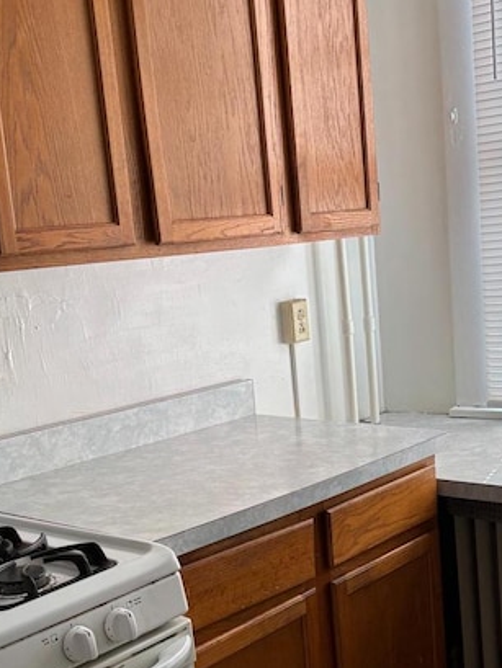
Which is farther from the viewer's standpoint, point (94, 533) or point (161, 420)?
point (161, 420)

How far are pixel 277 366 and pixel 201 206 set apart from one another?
77cm

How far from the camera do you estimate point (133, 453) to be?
2407 millimetres

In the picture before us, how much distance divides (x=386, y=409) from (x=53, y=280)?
1.34 m

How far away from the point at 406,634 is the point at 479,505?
1.33 feet

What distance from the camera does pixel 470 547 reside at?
9.16ft

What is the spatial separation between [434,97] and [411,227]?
0.38 meters

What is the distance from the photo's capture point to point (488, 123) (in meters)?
2.97

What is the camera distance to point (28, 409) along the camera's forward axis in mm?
2281

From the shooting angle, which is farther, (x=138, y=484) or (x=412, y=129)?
(x=412, y=129)

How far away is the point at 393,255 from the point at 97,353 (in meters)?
1.15

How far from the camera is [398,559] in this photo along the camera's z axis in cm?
225

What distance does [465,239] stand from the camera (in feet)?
9.96

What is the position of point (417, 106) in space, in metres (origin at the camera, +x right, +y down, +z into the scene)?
(0.50, -0.67, 3.11)

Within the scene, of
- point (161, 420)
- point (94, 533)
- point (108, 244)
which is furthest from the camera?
point (161, 420)

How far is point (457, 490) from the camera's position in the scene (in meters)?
2.36

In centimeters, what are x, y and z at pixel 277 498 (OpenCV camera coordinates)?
(5, 31, 191)

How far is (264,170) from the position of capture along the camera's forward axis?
2396mm

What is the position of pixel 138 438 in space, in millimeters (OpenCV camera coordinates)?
(-272, 254, 2469)

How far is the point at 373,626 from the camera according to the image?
2.19 metres

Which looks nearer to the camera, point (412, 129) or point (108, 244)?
point (108, 244)

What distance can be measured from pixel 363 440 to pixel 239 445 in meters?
0.30

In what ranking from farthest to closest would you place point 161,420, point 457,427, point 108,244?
point 457,427, point 161,420, point 108,244
